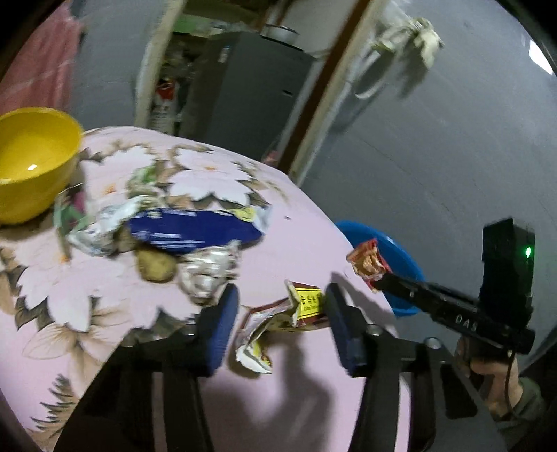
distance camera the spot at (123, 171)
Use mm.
181 mm.
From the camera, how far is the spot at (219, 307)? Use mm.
90 mm.
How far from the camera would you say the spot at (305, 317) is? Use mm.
113 mm.
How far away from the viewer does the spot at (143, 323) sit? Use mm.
108 mm.
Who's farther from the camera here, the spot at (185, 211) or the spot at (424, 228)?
The spot at (424, 228).
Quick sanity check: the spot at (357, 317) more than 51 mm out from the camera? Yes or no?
Yes.
